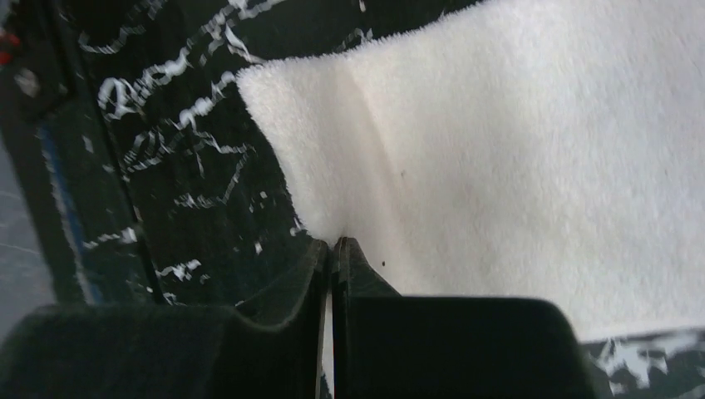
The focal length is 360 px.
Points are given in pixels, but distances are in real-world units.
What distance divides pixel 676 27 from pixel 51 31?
386 mm

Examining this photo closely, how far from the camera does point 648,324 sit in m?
0.154

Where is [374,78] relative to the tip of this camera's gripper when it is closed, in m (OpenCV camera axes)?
(0.018, -0.075, 0.017)

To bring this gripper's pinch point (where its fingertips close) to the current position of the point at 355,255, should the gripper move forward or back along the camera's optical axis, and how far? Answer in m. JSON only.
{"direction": "back", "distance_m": 0.033}

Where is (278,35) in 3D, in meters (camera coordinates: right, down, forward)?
(-0.043, -0.095, 0.204)

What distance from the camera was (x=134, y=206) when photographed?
0.268m

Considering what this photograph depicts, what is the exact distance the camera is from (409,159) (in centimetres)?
16.5

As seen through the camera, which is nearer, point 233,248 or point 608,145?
point 608,145

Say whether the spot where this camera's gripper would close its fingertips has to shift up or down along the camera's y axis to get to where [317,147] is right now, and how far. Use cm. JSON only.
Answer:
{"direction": "up", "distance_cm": 3.8}

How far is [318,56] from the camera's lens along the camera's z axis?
0.644 feet

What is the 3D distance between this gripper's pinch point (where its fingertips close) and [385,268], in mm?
29

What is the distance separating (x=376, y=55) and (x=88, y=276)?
296mm

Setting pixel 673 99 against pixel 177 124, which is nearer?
pixel 673 99

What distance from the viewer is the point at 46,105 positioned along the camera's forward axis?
0.939 ft

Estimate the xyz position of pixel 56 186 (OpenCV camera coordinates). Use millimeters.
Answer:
(-249, -14, 299)

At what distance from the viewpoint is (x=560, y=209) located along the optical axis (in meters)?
0.147

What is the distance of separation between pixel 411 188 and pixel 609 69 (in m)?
0.091

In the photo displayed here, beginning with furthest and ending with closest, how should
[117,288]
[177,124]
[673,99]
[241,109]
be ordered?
1. [117,288]
2. [177,124]
3. [241,109]
4. [673,99]

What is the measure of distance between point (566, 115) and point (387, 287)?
108 millimetres

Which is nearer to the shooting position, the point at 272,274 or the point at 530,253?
the point at 530,253

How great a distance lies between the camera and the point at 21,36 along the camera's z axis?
28.6 cm

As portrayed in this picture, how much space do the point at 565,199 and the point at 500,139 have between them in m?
0.036

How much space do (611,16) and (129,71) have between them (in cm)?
28.2

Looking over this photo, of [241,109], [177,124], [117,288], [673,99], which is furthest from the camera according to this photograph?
[117,288]

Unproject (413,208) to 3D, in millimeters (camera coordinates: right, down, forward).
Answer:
(28, 2, 167)

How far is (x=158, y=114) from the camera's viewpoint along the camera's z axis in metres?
0.246

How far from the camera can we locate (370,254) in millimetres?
153
